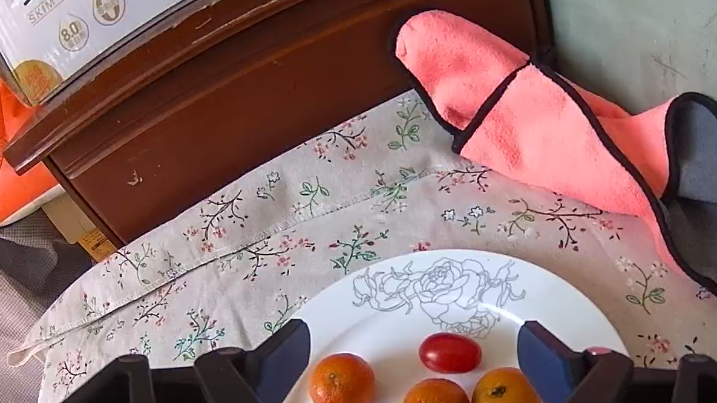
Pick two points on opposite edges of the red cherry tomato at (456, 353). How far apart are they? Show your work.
Real span ≈ 3.1 cm
Edges: (419, 353), (481, 353)
Apparent span = 481 - 419 = 62 px
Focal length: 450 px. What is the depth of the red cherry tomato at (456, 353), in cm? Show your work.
Depth = focal length × real span / apparent span = 450 × 3.1 / 62 = 22.5 cm
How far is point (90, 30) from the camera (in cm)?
28.9
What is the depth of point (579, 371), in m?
0.09
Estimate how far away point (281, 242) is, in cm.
35.0
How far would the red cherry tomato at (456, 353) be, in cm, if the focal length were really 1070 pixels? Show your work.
Depth = focal length × real span / apparent span = 1070 × 3.1 / 62 = 53.5 cm
